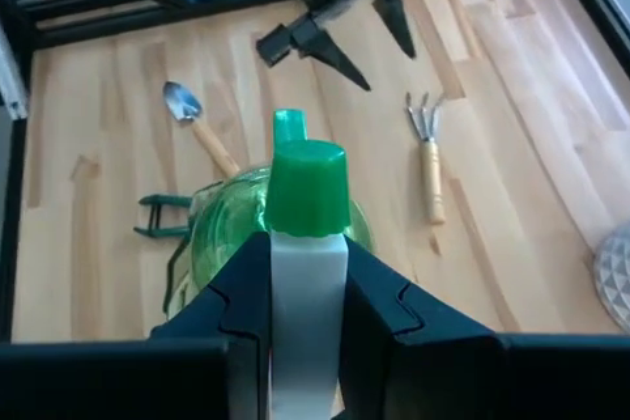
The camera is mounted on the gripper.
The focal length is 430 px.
The breadth of the green cap near (307, 199) is about 16 millimetres.
